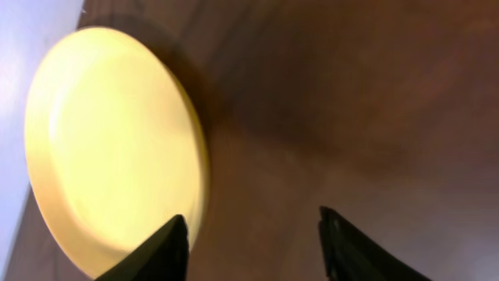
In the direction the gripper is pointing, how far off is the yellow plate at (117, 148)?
102 millimetres.

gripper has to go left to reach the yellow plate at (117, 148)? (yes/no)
Yes.

